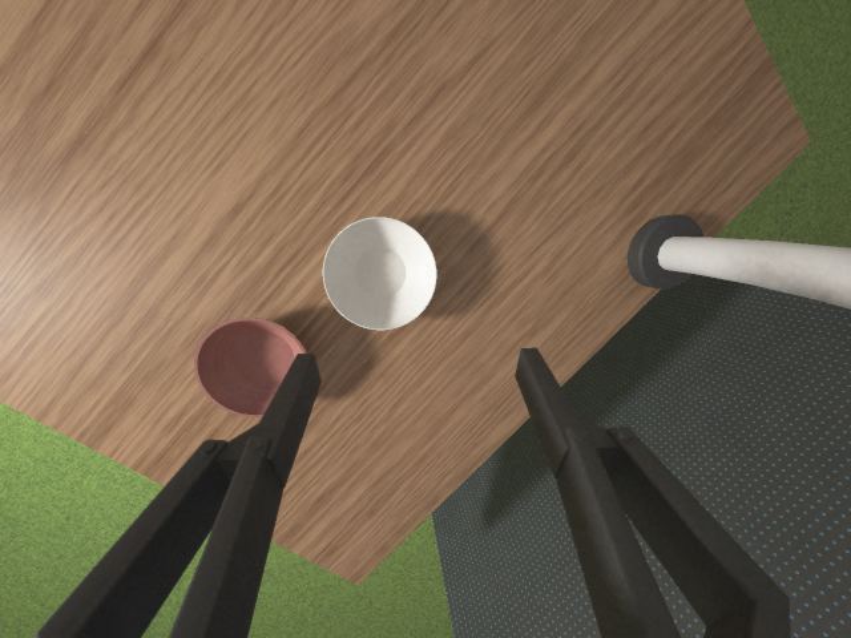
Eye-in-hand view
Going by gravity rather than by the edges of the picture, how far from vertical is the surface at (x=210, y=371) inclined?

32°

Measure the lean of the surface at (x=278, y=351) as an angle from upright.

90°

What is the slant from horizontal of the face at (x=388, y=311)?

37°

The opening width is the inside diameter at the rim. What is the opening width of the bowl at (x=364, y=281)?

11.6 centimeters

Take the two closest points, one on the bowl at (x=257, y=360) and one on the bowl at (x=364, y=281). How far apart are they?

5.2 centimeters

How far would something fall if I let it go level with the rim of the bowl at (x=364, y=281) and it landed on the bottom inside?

3.0 centimeters

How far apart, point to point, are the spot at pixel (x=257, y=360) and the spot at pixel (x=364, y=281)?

15.5 centimeters

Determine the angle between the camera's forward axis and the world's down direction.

17°

